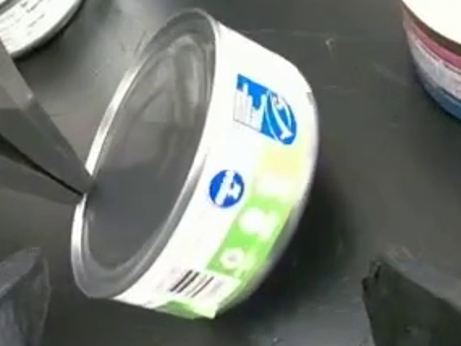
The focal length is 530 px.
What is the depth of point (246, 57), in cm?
13.3
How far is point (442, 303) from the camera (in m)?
0.080
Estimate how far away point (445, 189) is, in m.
0.158
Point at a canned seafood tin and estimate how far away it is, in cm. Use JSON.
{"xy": [193, 165], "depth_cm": 12.3}
